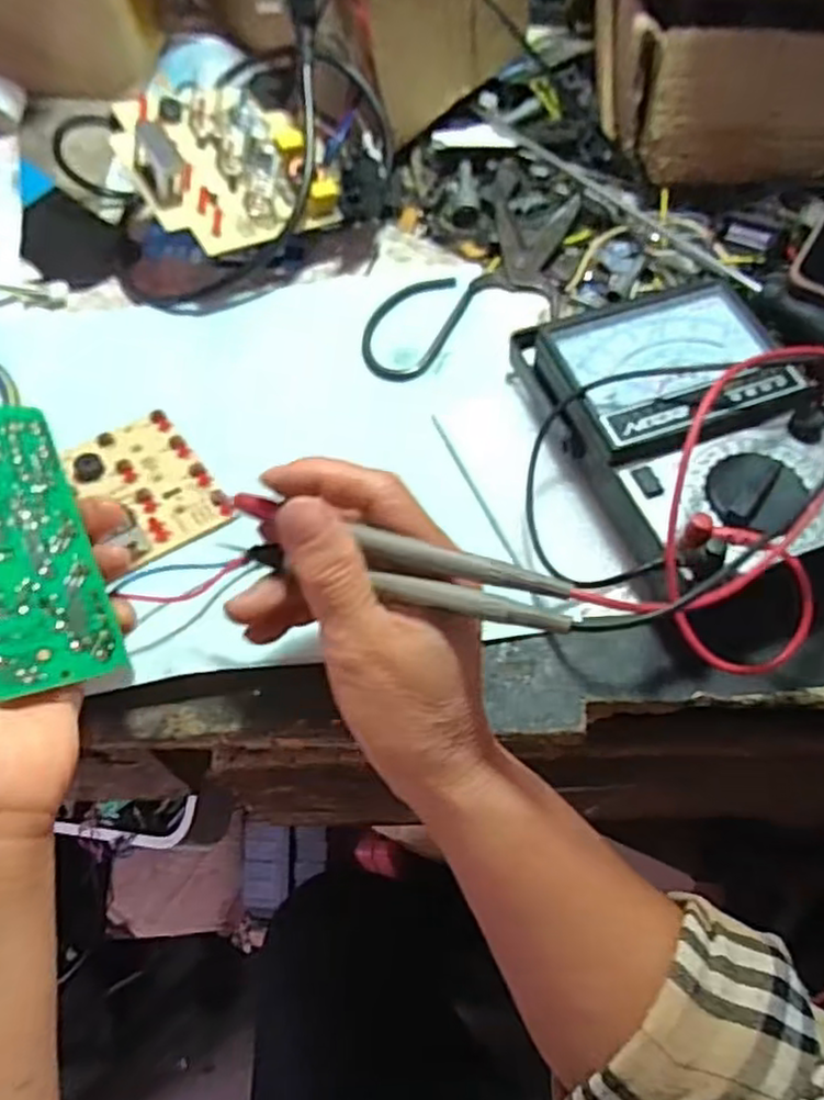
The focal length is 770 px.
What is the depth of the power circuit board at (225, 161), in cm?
45.3
